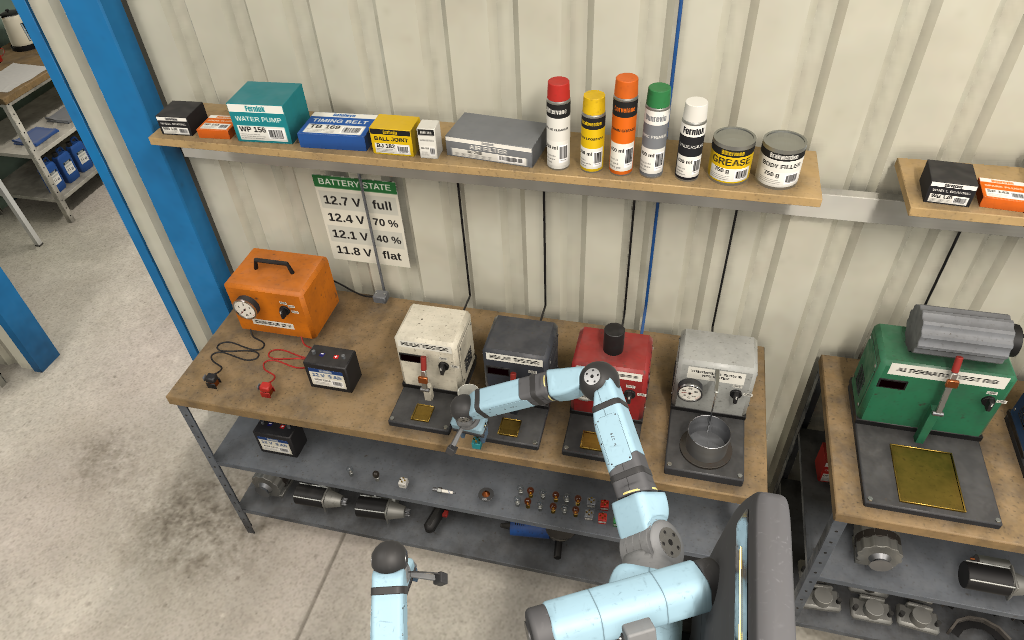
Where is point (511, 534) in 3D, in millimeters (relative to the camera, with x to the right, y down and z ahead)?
(-2, 807, 2689)

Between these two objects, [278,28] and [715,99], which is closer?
[715,99]

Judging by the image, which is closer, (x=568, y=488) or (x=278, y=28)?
(x=278, y=28)

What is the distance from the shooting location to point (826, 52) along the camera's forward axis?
5.845 feet

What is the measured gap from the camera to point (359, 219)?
2.49 metres

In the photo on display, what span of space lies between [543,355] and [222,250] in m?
1.47

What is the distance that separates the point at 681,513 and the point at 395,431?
0.99 m

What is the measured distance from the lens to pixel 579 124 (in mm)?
2077

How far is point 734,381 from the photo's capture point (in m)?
2.05

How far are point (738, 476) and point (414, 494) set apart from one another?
110.7 cm

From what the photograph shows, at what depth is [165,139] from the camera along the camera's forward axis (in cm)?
211.6

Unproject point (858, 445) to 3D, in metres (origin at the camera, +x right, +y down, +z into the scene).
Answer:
(1.010, 0.366, 2.083)

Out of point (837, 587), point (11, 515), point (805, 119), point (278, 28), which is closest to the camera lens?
point (805, 119)

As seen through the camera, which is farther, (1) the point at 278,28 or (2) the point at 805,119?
(1) the point at 278,28

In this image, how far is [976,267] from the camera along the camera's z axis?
2086 mm

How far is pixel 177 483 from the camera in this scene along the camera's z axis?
3.17 m

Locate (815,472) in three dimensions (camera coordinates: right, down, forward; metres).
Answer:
(1.059, 0.532, 2.493)

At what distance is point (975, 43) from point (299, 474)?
7.835 ft

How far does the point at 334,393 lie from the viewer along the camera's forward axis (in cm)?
234.8

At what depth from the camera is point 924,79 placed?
69.00 inches

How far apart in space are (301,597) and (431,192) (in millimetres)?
1644

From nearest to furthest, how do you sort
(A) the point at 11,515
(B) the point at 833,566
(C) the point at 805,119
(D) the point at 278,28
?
1. (C) the point at 805,119
2. (D) the point at 278,28
3. (B) the point at 833,566
4. (A) the point at 11,515

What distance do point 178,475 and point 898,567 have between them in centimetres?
287.4
